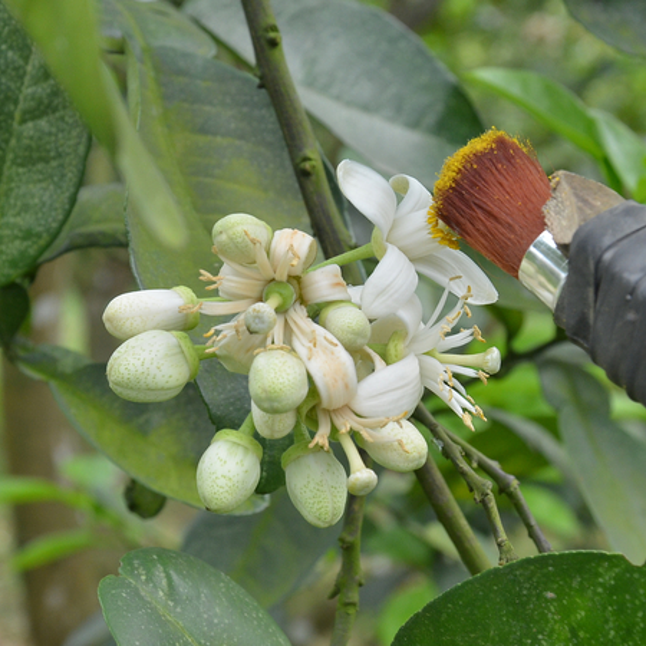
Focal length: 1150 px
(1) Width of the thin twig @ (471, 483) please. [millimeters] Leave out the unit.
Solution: 4
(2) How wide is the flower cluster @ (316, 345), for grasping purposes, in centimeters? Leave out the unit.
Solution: 8.1
